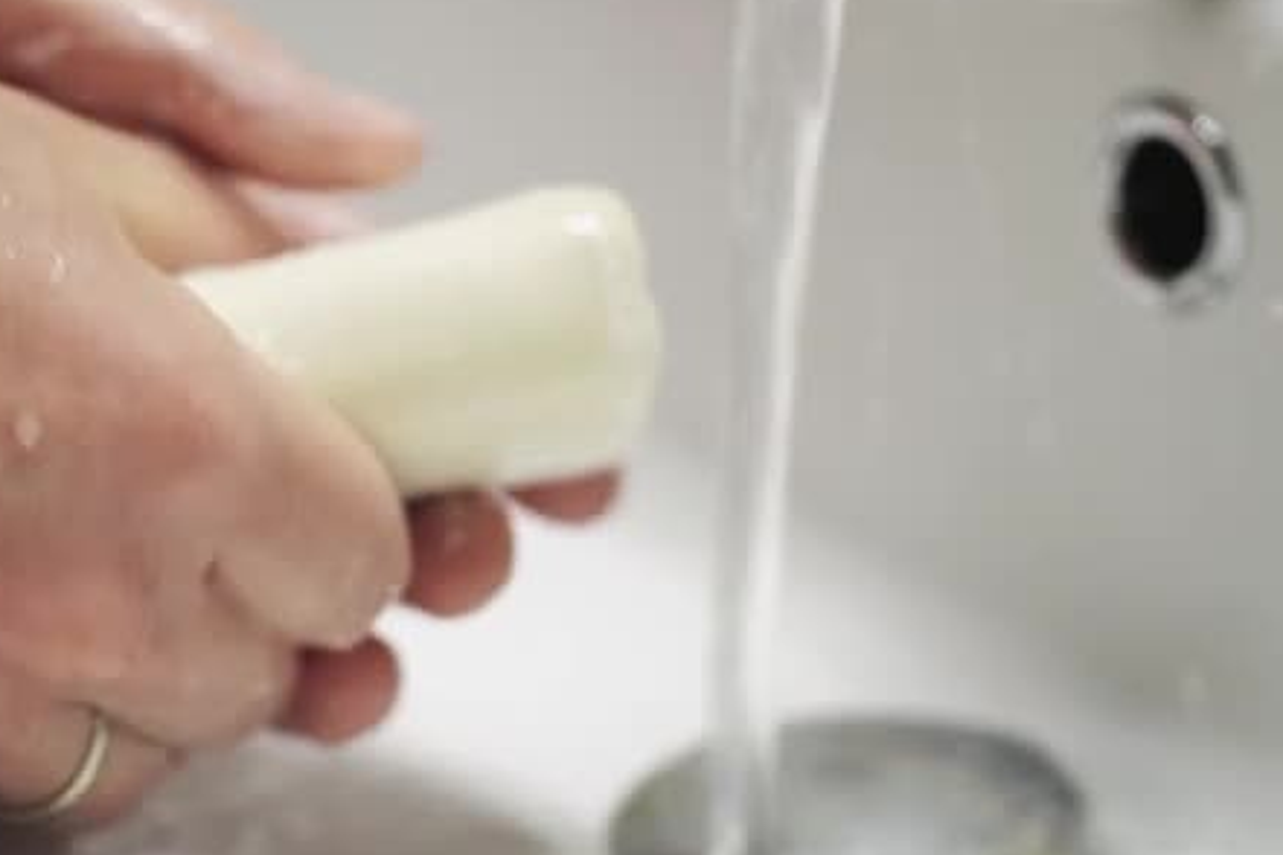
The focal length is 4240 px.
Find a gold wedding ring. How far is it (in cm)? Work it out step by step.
Location: (74, 780)
Opposite edges: (24, 824), (109, 722)
Size in the image = √((109 − 24)² + (824 − 722)²) = 133 px
True size ≈ 1.8 cm
Distance = focal length × true size ÷ size in the image = 4240 × 1.8 ÷ 133 = 57.4 cm
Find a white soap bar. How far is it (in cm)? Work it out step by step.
Location: (466, 335)
Opposite edges: (187, 283), (658, 347)
Size in the image = √((658 − 187)² + (347 − 283)²) = 475 px
True size ≈ 6.2 cm
Distance = focal length × true size ÷ size in the image = 4240 × 6.2 ÷ 475 = 55.3 cm
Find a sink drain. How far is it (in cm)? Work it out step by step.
Location: (1176, 199)
Opposite edges: (1153, 97), (1200, 303)
Size in the image = √((1200 − 1153)² + (303 − 97)²) = 211 px
True size ≈ 3.0 cm
Distance = focal length × true size ÷ size in the image = 4240 × 3.0 ÷ 211 = 60.3 cm
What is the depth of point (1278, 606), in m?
0.609
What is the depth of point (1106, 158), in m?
0.615
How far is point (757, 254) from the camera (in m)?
0.607
